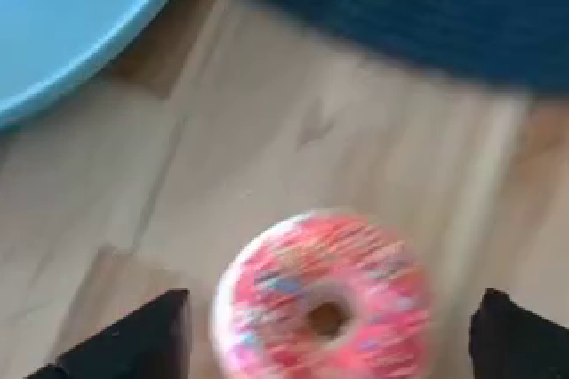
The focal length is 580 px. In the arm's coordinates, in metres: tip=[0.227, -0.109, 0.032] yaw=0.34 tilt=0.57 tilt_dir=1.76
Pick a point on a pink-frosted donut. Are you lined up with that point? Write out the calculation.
Pink-frosted donut: at (276, 282)
Spot straight below the gripper: (314, 329)
Offset right in the picture ≈ -0.010 m
Offset up in the picture ≈ 0.011 m
Picture right, in the arm's axes = (cos(yaw), sin(yaw)) = (cos(0.34), sin(0.34)) = (0.943, 0.333)
Picture up, in the arm's axes = (-sin(yaw), cos(yaw)) = (-0.333, 0.943)
Move = offset right × picture right + offset up × picture up = -0.010 × (0.943, 0.333) + 0.011 × (-0.333, 0.943) = (-0.013, 0.007) m
Target = tip + move = (0.227, -0.109) + (-0.013, 0.007) = (0.214, -0.102) m
Length of the move = √((-0.013)² + 0.007²) = 0.015 m
Lined up (within 0.02 m)? 0.015 < 0.02, so yes
